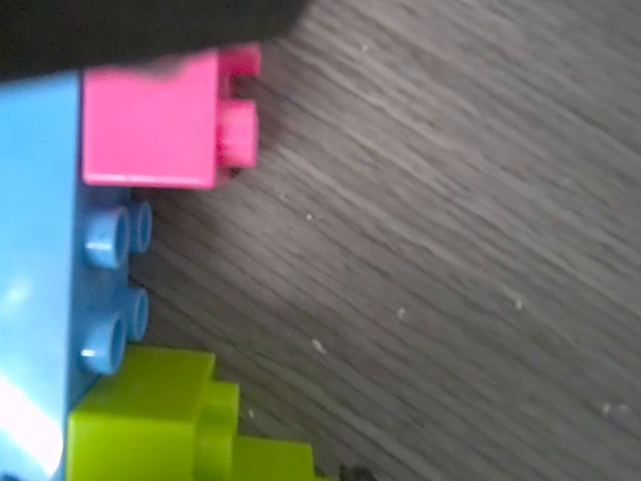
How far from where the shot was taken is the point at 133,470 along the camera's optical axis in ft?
0.239

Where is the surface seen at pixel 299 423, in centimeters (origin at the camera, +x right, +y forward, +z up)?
(-0.5, 10.5, -3.4)

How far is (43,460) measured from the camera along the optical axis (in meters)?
0.073

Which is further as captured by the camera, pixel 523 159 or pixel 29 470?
pixel 523 159

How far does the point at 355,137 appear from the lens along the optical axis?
98 mm

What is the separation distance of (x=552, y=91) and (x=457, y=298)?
39mm

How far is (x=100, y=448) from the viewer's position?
73 mm

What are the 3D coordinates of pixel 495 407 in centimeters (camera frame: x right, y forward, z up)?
(3.1, 10.5, -2.9)

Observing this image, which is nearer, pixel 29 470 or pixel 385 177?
pixel 29 470

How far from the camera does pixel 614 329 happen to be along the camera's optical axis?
0.338ft

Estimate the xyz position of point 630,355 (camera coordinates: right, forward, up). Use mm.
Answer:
(54, 104, -18)

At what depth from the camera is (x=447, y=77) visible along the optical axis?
97mm

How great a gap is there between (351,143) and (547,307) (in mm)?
45

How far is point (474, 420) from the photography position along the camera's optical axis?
10.5cm

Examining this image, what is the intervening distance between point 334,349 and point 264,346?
0.014 m

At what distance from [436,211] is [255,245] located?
1.37 inches

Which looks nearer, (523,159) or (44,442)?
(44,442)

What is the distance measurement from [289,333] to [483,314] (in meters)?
0.036

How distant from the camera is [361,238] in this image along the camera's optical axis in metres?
0.101

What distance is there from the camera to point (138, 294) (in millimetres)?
91
